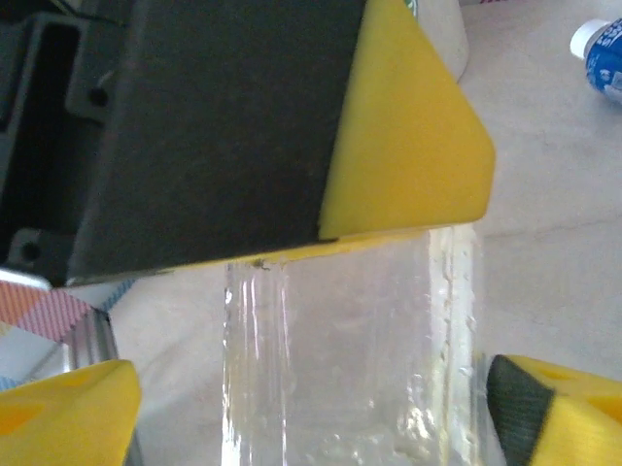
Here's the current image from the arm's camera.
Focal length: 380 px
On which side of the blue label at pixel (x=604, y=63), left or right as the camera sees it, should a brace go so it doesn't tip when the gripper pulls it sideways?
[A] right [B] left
[B]

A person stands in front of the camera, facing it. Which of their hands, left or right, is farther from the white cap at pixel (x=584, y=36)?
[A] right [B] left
[A]

